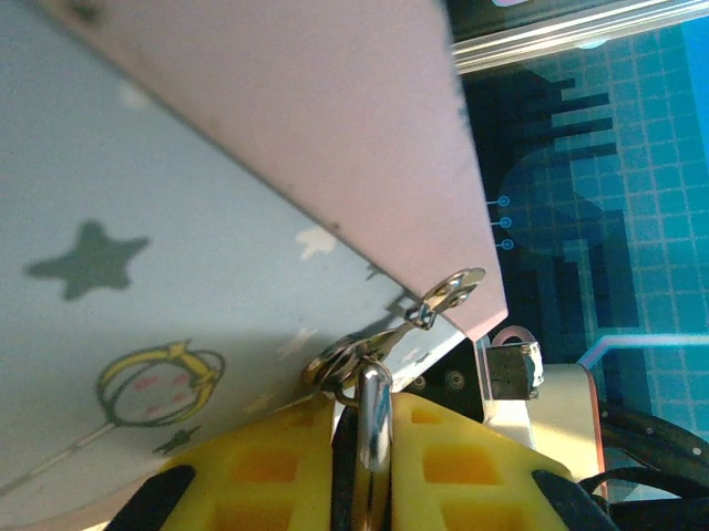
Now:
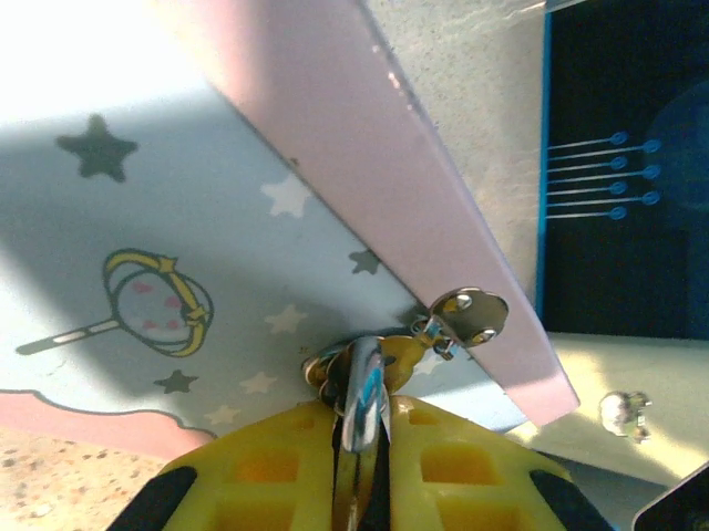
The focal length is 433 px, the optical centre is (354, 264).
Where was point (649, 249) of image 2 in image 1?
[510, 288]
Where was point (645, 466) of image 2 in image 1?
hidden
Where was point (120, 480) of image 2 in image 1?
out of view
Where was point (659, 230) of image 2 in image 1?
[516, 271]
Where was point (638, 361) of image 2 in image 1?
hidden
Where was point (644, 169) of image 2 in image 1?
[500, 220]
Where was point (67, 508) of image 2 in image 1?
out of view
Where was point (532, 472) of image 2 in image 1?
on the gripper
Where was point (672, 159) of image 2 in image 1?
[520, 212]
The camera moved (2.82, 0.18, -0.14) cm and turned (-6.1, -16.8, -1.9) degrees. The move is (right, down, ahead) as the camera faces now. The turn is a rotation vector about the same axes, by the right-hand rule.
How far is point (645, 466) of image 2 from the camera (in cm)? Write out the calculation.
In image 1: hidden, so can't triangulate
Estimated depth ~ 38.9 cm
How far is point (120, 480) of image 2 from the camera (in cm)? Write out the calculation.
In image 1: out of view, so can't triangulate
Estimated depth ~ 15.5 cm
